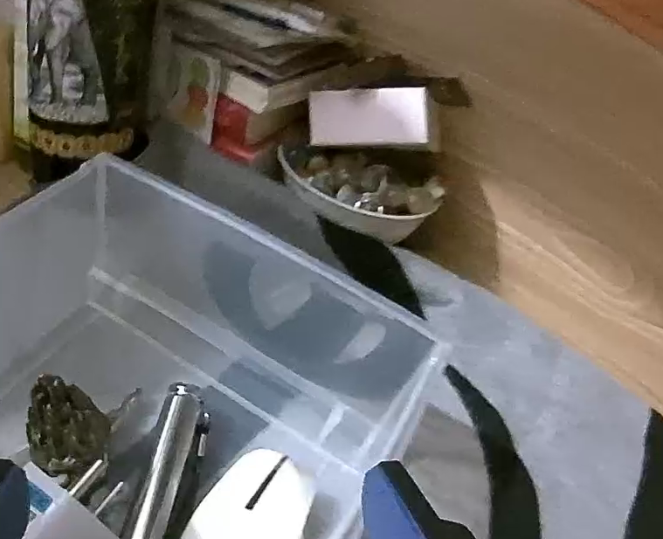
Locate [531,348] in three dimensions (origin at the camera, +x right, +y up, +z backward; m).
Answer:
(0.129, -0.046, -0.325)

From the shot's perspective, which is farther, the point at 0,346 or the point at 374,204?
the point at 374,204

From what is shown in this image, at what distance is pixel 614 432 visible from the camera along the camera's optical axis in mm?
293

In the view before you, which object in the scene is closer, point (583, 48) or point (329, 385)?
point (329, 385)

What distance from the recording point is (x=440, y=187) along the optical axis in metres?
0.339

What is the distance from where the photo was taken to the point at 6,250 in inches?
6.89

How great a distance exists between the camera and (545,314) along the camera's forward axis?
1.274 ft

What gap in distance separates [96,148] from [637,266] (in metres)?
0.359

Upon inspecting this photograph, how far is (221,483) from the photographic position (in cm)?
16.1

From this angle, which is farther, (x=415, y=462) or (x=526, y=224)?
(x=526, y=224)

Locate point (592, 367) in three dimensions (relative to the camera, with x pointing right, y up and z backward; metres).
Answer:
(0.180, -0.058, -0.331)

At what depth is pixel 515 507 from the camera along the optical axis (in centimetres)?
23.6

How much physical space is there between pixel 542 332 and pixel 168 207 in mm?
254

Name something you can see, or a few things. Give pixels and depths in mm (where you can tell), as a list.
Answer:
- dark spiky fob (67,428): 171 mm
- clear plastic bin (391,402)
- white plug adapter (67,532): 134 mm
- silver tube (159,499): 171 mm
- elephant label (88,17): 226 mm

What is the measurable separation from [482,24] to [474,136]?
0.258 feet

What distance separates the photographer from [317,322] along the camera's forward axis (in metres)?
0.210

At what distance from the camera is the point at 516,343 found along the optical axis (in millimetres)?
324

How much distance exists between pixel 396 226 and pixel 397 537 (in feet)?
0.802
